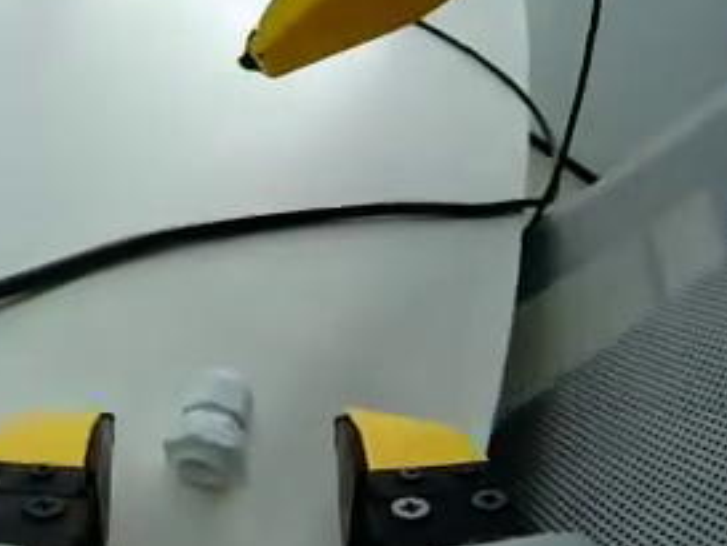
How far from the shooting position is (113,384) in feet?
0.54

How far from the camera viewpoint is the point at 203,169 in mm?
247

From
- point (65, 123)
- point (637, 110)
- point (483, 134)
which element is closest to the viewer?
point (65, 123)

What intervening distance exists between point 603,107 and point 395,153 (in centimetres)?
236.7

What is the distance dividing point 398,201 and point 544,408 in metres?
0.14

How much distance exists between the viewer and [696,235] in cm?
27.4

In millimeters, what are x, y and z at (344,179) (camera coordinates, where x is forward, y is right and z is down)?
(294, -10, -49)

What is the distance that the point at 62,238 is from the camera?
185 millimetres

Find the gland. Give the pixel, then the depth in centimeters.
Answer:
(209, 427), 14.9 centimeters

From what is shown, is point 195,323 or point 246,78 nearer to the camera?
point 195,323

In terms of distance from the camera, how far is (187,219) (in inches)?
8.77

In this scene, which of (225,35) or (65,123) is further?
(225,35)

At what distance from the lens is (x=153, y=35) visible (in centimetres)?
30.5

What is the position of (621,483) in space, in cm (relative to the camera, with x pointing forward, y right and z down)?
(21.0, 11.2, 9.1)

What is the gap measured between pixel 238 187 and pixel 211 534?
0.15 meters

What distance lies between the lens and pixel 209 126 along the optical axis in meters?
0.27

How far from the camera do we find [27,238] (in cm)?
17.7

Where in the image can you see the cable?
(78,267)

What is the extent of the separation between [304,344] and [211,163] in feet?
0.33
